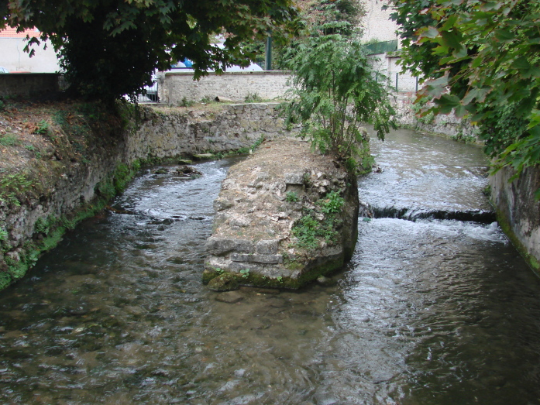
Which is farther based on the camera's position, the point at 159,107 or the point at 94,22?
the point at 159,107

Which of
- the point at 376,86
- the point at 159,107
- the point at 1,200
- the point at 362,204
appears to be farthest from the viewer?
the point at 159,107

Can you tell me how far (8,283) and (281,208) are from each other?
4.03 metres

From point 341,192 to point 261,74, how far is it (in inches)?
584

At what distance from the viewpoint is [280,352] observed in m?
5.11

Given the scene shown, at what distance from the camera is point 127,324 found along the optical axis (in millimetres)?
5642

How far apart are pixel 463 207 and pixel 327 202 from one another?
435 centimetres

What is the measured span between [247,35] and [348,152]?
3.99 metres

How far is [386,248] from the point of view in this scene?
28.1 ft

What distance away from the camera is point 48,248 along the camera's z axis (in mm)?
7757

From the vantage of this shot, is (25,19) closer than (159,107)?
Yes

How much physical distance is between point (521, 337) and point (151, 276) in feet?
16.2

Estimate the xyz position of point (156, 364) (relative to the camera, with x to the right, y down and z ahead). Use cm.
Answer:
(-117, 167, 488)

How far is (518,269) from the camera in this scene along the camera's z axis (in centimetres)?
765

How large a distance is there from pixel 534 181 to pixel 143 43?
9.38m

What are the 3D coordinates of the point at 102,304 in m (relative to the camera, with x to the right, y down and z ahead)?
(-2.16, 1.32, 6.11)

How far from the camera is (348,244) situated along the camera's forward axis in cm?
785

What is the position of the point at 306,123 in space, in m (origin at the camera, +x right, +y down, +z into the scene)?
(0.71, -1.53, 9.28)

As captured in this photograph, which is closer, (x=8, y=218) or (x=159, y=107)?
(x=8, y=218)

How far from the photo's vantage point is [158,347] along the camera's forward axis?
5.19 metres

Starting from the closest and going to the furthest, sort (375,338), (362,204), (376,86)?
1. (375,338)
2. (376,86)
3. (362,204)

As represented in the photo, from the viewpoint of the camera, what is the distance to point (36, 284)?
663 centimetres

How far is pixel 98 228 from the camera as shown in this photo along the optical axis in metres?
9.10
